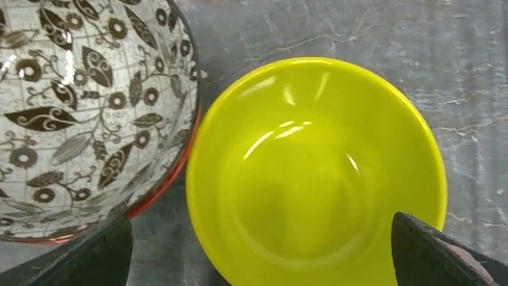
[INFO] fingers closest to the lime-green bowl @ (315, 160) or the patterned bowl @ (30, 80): The lime-green bowl
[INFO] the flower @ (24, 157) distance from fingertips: 12 centimeters
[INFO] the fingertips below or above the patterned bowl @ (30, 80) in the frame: Below
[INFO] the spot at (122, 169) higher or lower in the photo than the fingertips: Higher
